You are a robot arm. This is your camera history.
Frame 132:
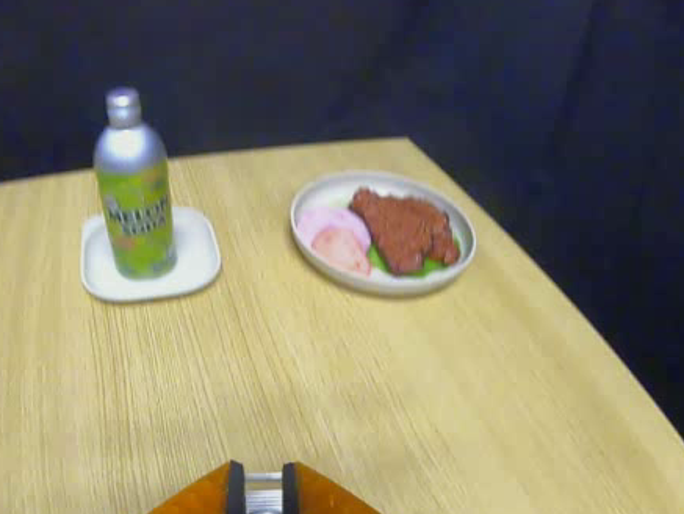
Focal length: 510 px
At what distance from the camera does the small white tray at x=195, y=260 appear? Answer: about 509 mm
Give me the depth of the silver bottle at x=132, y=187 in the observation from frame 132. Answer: about 396 mm
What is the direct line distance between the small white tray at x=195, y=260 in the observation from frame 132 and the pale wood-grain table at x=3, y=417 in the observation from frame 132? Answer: about 260 mm
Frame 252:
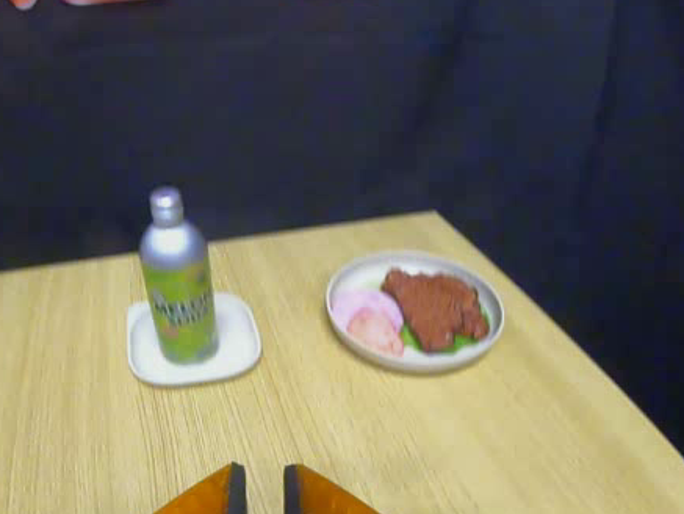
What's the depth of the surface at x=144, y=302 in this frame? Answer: about 591 mm
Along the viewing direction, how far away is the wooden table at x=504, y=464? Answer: about 415 mm
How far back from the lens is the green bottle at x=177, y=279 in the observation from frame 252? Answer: about 435 mm
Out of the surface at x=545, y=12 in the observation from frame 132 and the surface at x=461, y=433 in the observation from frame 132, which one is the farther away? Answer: the surface at x=545, y=12 in the observation from frame 132
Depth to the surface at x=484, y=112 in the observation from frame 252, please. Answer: about 764 mm
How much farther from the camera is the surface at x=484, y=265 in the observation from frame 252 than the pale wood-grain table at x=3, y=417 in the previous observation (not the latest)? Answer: 389 mm
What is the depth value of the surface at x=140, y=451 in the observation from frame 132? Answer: about 333 mm
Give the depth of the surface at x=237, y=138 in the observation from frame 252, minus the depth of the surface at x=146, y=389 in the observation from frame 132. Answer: 331 mm
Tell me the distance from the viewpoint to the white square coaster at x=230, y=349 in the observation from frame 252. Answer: about 532 mm
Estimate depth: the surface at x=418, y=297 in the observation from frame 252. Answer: about 592 mm
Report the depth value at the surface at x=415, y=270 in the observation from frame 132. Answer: about 521 mm
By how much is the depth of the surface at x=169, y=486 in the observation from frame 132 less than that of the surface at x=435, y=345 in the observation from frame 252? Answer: 217 mm
